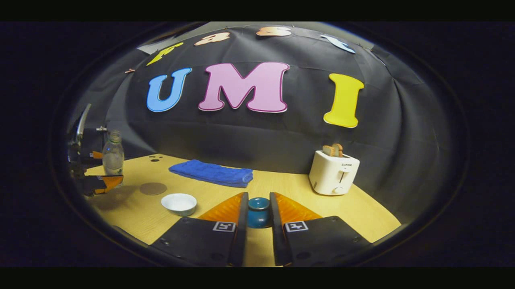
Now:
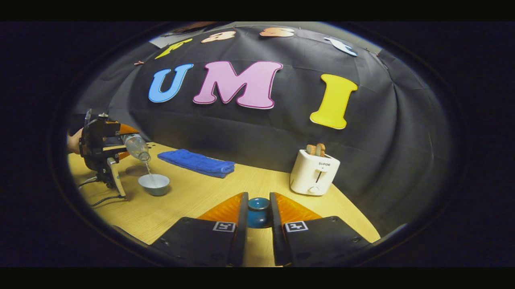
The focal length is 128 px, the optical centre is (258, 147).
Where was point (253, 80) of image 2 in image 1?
[261, 83]
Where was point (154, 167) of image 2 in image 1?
[170, 183]
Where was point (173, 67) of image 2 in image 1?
[169, 72]
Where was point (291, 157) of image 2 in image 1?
[308, 159]
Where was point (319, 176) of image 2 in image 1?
[342, 177]
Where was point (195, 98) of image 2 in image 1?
[201, 105]
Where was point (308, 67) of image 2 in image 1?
[314, 66]
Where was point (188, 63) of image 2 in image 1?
[185, 67]
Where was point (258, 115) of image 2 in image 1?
[272, 119]
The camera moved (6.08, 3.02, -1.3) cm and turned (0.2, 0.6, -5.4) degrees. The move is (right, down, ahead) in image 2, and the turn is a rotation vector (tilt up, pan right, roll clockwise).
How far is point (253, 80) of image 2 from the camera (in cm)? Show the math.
Match in image 1: (261, 83)
Lens distortion: too large to triangulate
Depth by eye ~ 50.2 cm
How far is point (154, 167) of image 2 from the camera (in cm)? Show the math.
Match in image 1: (170, 183)
Lens distortion: too large to triangulate
Depth by eye ~ 35.7 cm
